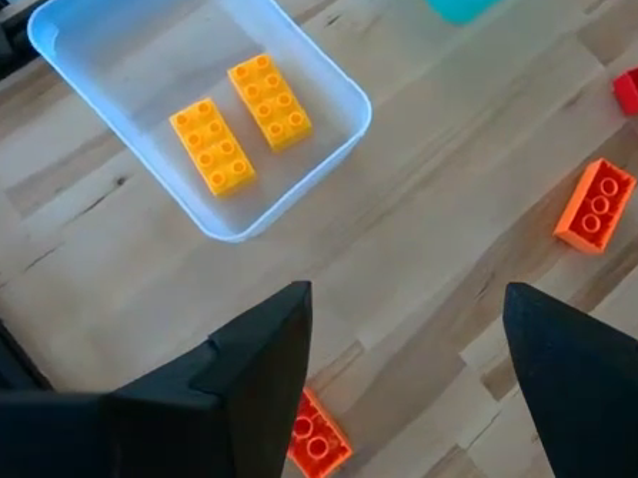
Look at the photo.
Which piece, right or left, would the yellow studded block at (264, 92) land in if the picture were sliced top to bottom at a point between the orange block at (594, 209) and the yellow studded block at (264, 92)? left
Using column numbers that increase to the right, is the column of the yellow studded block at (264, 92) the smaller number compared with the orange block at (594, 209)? yes
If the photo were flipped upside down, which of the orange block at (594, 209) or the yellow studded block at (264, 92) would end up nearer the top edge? the orange block
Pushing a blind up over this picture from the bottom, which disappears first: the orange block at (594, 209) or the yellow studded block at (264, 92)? the orange block
